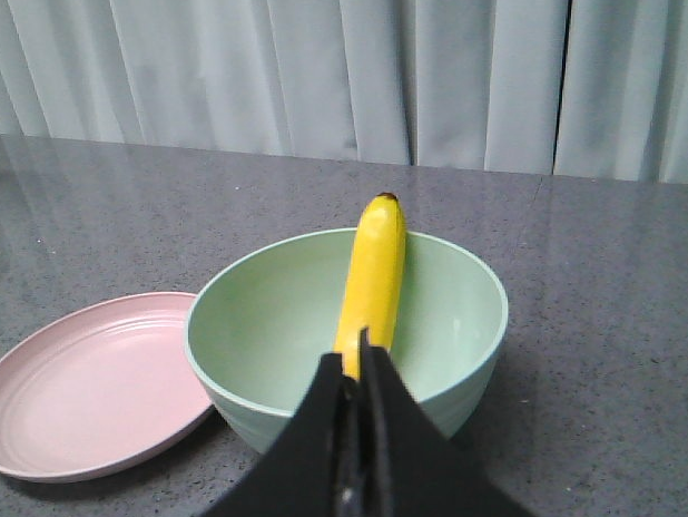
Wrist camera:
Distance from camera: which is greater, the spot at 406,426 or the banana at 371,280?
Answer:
the banana at 371,280
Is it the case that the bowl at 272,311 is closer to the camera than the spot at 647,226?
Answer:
yes
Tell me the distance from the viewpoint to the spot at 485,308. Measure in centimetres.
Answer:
about 35.4cm
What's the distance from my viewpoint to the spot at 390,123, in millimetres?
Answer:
about 790mm
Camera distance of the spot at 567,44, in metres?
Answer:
about 0.657m
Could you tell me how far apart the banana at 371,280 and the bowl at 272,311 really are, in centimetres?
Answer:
about 8.6cm
